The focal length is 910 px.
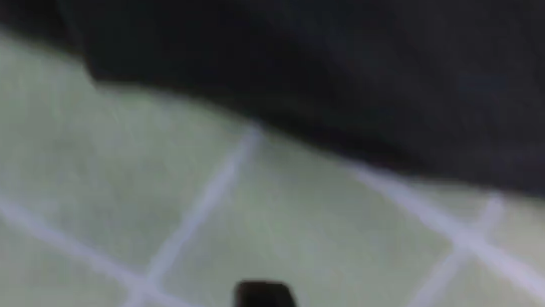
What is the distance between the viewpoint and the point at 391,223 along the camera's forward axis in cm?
18.1

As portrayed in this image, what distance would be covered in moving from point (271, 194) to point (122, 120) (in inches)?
1.26

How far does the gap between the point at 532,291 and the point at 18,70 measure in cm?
11.3

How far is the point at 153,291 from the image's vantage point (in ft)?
0.567

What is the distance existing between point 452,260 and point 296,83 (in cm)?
5.1

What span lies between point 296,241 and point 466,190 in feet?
0.114

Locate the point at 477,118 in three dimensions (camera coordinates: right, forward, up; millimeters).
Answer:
(39, 178, 7)

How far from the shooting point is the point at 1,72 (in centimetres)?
15.1

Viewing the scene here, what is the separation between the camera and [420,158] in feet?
0.582

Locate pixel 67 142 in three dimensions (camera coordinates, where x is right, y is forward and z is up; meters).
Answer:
(-0.036, 0.159, 0.002)

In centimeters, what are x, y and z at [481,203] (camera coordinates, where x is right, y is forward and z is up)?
(4.1, 18.4, -1.0)

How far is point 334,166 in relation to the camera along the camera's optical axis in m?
0.174

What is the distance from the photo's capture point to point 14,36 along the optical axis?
150 millimetres

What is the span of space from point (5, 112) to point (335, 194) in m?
0.064

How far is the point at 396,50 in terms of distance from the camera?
169 millimetres

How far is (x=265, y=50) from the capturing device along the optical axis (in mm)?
162

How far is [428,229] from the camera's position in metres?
0.184
